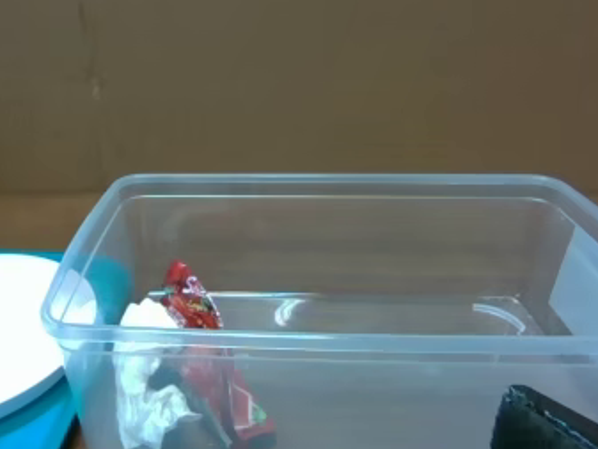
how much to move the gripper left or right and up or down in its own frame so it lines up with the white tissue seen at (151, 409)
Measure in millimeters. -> 33 millimeters to the left, 143 millimeters down
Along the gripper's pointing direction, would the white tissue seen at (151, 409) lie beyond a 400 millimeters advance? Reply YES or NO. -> NO
